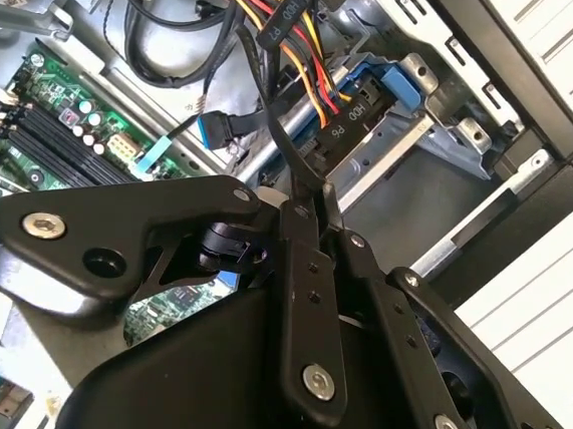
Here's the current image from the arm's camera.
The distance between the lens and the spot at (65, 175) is 11.8 in.
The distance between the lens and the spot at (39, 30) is 10.0 in.
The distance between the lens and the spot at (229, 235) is 4.2 in.
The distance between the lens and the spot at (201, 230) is 4.0 in.
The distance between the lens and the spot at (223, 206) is 4.1 in.
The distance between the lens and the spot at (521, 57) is 5.5 in.
